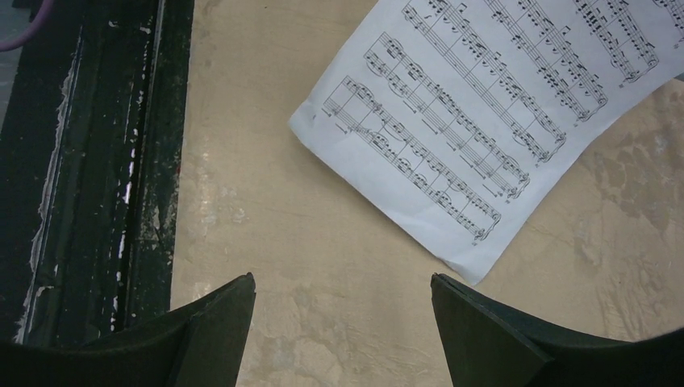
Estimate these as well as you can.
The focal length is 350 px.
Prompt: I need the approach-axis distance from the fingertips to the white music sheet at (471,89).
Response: 0.180 meters

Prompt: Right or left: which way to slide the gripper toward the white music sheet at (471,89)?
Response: Right

